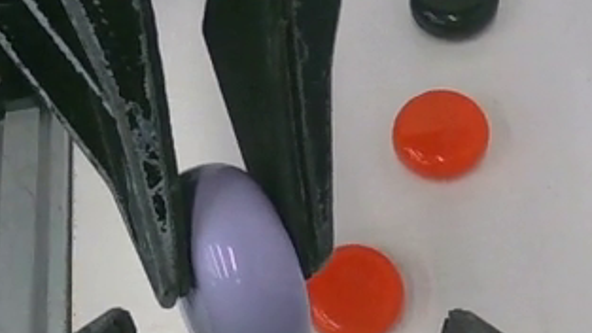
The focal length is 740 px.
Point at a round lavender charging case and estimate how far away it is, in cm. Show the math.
Position in the image: (246, 313)
Endpoints: (193, 280), (301, 280)
Span in pixels = 301 − 193 = 108 px
True span ≈ 2.0 cm
Depth = focal length × true span ÷ span in pixels = 740 × 2.0 ÷ 108 = 13.7 cm
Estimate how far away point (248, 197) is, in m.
0.137
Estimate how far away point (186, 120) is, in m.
0.417
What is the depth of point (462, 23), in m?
0.402
